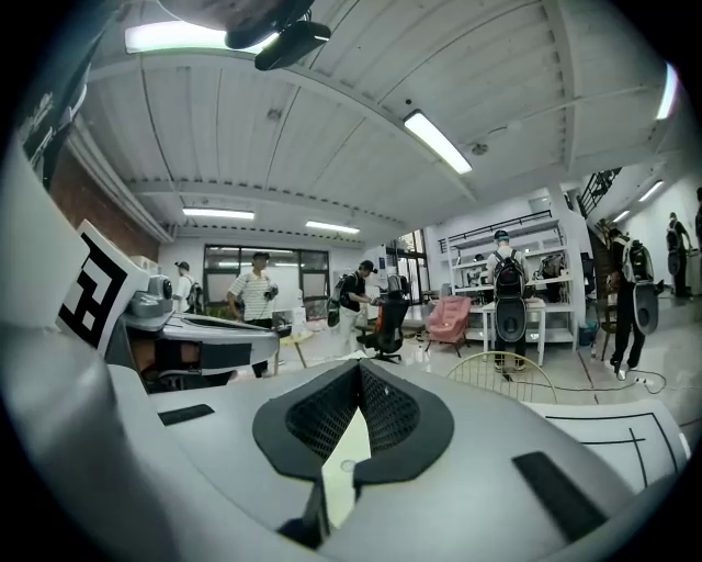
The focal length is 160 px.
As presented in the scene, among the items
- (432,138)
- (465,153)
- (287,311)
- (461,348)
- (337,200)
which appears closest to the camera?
(432,138)

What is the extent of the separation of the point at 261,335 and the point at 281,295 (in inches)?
182.47

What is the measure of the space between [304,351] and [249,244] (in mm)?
3066

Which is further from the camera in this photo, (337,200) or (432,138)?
(337,200)

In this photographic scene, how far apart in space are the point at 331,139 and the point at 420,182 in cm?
160.5

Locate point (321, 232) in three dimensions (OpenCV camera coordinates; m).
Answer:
(-1.061, -1.334, 4.384)

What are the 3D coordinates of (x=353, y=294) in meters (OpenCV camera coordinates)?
(-0.092, 0.190, 2.226)

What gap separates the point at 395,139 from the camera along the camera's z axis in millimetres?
1590

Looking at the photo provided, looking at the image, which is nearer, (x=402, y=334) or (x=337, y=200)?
(x=402, y=334)

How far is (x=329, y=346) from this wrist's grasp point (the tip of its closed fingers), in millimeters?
3530

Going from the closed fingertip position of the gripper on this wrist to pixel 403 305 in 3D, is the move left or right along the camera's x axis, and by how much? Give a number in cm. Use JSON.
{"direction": "right", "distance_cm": 52.6}

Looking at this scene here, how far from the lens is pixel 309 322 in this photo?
14.396ft

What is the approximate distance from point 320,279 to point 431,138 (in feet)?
14.405

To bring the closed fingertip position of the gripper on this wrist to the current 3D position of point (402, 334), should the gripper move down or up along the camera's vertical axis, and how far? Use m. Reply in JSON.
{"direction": "down", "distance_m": 0.663}

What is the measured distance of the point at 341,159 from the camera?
189.1cm

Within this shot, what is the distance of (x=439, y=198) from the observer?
9.578 ft

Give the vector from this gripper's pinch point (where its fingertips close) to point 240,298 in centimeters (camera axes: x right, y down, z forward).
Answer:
(-141.5, 15.3, 160.5)

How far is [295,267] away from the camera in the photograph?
454.9 cm

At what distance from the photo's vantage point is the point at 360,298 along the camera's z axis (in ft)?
7.365

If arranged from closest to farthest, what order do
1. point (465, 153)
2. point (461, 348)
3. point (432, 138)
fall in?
point (432, 138), point (465, 153), point (461, 348)

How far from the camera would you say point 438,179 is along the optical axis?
234.1 cm

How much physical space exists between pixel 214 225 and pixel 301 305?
2881 millimetres

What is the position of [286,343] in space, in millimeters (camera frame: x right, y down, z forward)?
(-649, 549, 1338)

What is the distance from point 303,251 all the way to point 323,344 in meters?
2.704

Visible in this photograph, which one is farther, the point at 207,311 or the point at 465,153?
the point at 207,311

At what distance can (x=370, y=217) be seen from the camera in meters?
3.517

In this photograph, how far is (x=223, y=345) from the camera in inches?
3.64
